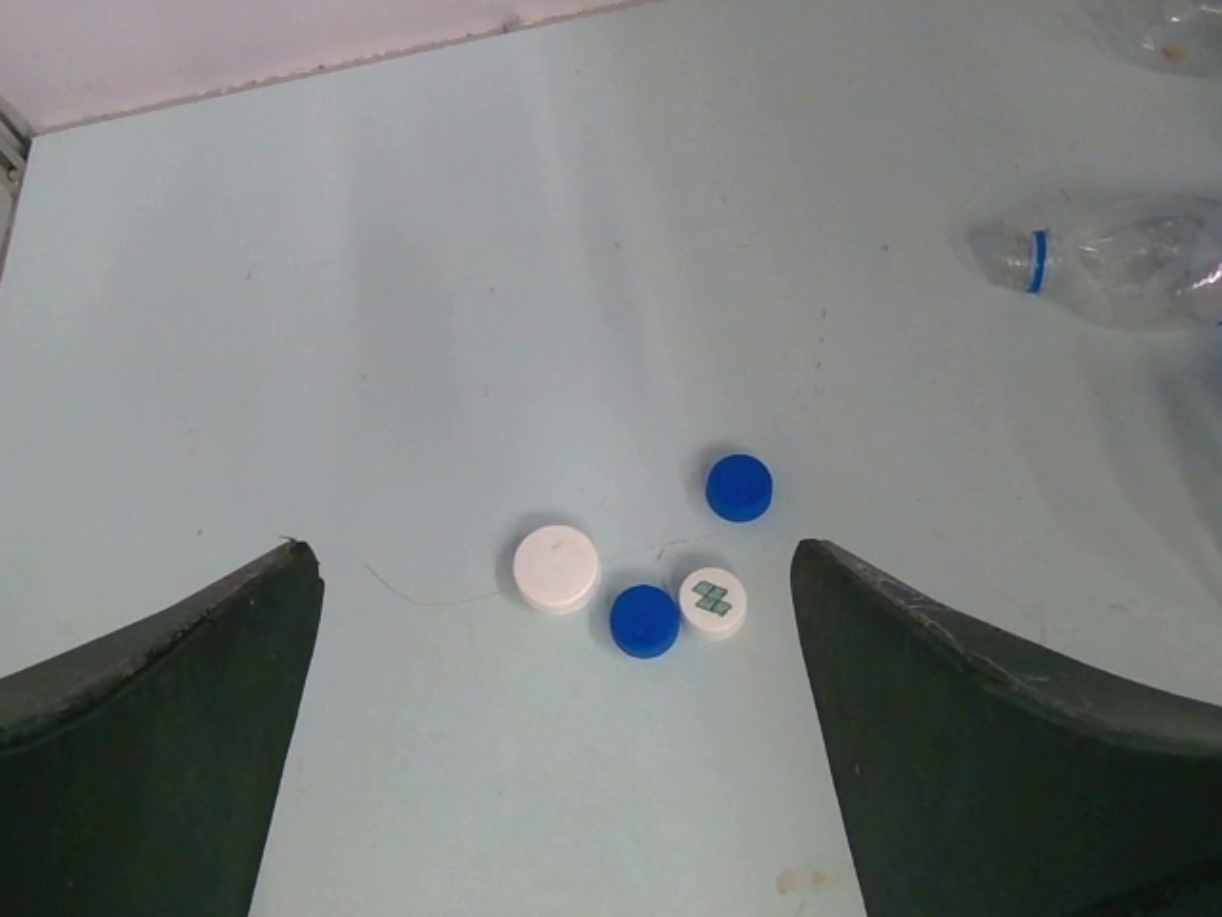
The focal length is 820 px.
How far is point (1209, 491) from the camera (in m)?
0.36
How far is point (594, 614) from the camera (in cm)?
36.9
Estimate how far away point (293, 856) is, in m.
0.34
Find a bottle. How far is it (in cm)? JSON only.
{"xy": [1182, 262], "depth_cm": 37.1}
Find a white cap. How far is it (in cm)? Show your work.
Location: (558, 562)
Edge pixels: (555, 526), (555, 614)
Apparent size = 614 − 526 = 88 px
Actual size ≈ 4.0 cm
Distance from the camera = focal length × actual size / apparent size = 820 × 4.0 / 88 = 37.3 cm
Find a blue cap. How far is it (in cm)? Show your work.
Location: (642, 610)
Edge pixels: (644, 585), (644, 658)
Apparent size = 658 − 585 = 73 px
Actual size ≈ 3.1 cm
Distance from the camera = focal length × actual size / apparent size = 820 × 3.1 / 73 = 34.8 cm
